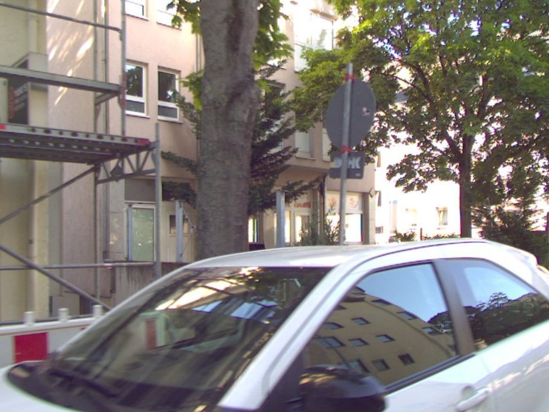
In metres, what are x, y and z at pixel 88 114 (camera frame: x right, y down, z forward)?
(-5.29, -2.50, 16.86)

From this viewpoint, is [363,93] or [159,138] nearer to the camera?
[363,93]

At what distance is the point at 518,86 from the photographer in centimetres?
1415

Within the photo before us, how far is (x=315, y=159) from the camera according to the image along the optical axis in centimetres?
2046

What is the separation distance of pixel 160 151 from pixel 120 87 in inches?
44.0

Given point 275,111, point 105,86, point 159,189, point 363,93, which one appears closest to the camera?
point 363,93

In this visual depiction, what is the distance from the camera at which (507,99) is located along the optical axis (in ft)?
58.0

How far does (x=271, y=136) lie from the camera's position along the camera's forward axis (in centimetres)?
1596

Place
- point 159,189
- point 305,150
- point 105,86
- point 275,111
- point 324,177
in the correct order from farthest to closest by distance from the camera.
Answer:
point 324,177, point 305,150, point 275,111, point 105,86, point 159,189

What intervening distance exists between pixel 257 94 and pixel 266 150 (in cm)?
1272

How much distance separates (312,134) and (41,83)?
1490 cm

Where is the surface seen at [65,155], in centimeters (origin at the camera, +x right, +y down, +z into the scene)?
(-238, -55, 672)

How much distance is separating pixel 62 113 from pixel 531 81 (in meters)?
12.9

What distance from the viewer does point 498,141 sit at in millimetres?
21596

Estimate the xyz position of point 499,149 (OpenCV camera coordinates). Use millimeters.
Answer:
(6789, -1634, 19112)

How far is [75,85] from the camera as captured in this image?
6.34 meters

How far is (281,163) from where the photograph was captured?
16528 mm

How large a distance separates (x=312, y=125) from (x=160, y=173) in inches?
591

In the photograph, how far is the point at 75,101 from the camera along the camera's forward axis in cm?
1740

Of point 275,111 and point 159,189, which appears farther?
point 275,111

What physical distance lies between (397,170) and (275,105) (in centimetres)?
358

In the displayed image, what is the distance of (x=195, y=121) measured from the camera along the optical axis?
17854 mm

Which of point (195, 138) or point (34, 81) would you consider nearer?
point (34, 81)
